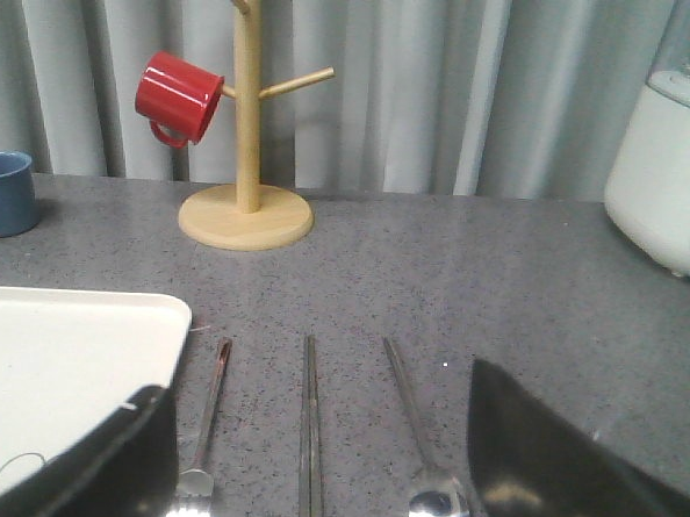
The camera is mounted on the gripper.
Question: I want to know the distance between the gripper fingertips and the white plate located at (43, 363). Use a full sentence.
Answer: Right now, the white plate is 0.365 m from the gripper tips.

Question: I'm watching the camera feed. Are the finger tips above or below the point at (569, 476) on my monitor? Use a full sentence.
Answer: The finger tips appear above the point at (569, 476) in the camera image.

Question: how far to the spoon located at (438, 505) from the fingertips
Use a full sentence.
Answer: From the fingertips, the distance to the spoon located at (438, 505) comes to 0.257 m.

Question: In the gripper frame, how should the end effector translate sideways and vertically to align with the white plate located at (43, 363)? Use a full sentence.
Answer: In the gripper frame, pointing the fingers straight at the white plate located at (43, 363) calls for a shift of 0.202 m left and 0.143 m down.

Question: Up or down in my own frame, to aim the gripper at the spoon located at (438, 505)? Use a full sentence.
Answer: To aim directly at the spoon located at (438, 505), the end effector must shift, in its own frame, down.

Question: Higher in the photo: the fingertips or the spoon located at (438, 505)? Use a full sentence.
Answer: The fingertips are higher in the photo.

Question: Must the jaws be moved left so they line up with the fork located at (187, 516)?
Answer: Yes

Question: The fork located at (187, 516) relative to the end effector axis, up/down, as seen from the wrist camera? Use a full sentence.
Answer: The vertical component of the fork located at (187, 516)'s offset from the gripper axis, in the wrist image, is 0.174 m down.

